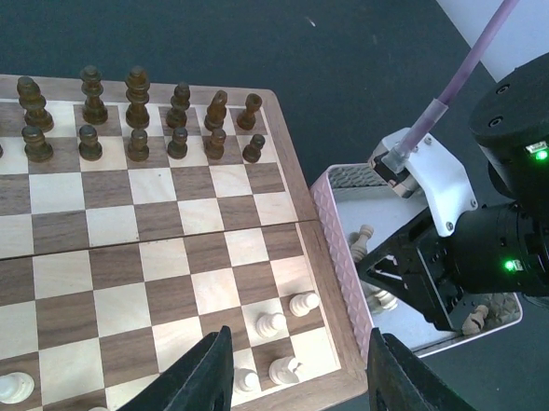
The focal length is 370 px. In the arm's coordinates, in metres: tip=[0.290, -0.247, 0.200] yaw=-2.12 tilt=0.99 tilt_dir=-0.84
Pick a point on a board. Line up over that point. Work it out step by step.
Board: pixel (131, 258)
Going straight down, the gripper lands at: (198, 390)
Error right in the picture ≈ -0.056 m
Error up in the picture ≈ 0.078 m
Picture right, in the arm's axes = (cos(yaw), sin(yaw)) = (cos(-2.12), sin(-2.12)) = (-0.522, -0.853)
Picture up, in the arm's axes = (-sin(yaw), cos(yaw)) = (0.853, -0.522)
Move = error right × picture right + error up × picture up = -0.056 × (-0.522, -0.853) + 0.078 × (0.853, -0.522) = (0.096, 0.007) m
Goal = tip + move = (0.290, -0.247) + (0.096, 0.007) = (0.386, -0.240) m
Length of the move = √(0.096² + 0.007²) = 0.096 m
Lined up to begin with (within 0.02 m)? 0.096 ≥ 0.02, so no
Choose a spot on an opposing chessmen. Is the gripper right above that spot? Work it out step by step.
Opposing chessmen: pixel (32, 100)
Going straight down, the gripper lands at: (198, 390)
Error right in the picture ≈ -0.135 m
Error up in the picture ≈ 0.163 m
Picture right, in the arm's axes = (cos(yaw), sin(yaw)) = (cos(-2.12), sin(-2.12)) = (-0.522, -0.853)
Picture up, in the arm's axes = (-sin(yaw), cos(yaw)) = (0.853, -0.522)
Move = error right × picture right + error up × picture up = -0.135 × (-0.522, -0.853) + 0.163 × (0.853, -0.522) = (0.210, 0.030) m
Goal = tip + move = (0.290, -0.247) + (0.210, 0.030) = (0.500, -0.217) m
Length of the move = √(0.210² + 0.030²) = 0.212 m
Lined up (within 0.02 m)? 0.212 ≥ 0.02, so no
